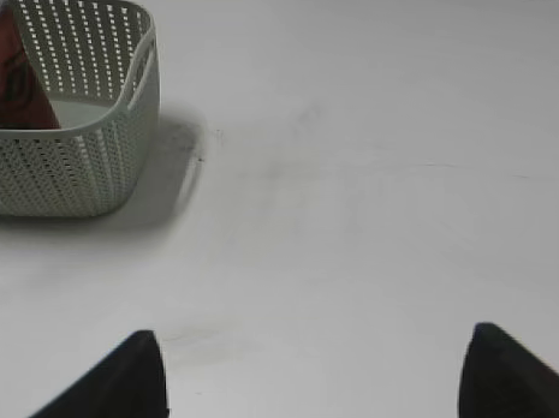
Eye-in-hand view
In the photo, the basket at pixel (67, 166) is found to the left of the gripper.
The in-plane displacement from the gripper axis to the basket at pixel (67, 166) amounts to 13.8 centimetres to the left and 2.3 centimetres down.
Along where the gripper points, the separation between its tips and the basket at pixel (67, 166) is 23.4 centimetres.
